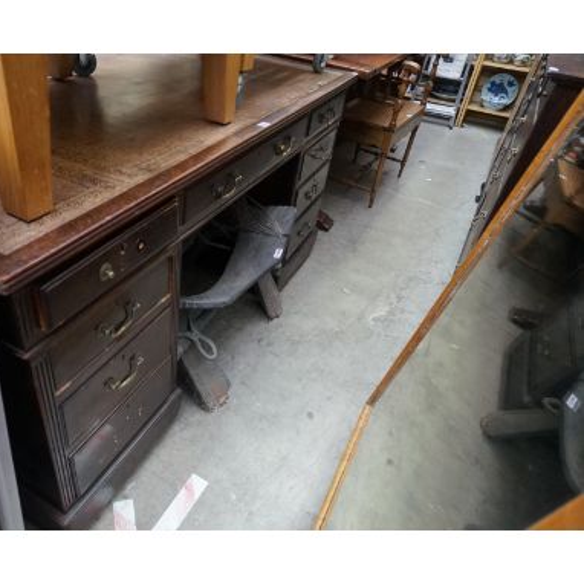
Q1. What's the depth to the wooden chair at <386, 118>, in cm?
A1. The camera is 327.9 centimetres from the wooden chair at <386, 118>.

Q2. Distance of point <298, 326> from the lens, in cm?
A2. That's 255.5 centimetres.

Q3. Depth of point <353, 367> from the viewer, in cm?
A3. 237.5 centimetres from the camera.

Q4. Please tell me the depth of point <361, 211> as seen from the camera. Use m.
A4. That's 3.544 metres.

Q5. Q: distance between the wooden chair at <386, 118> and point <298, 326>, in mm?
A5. roughly 1374 millimetres

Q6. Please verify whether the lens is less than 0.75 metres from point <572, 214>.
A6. no

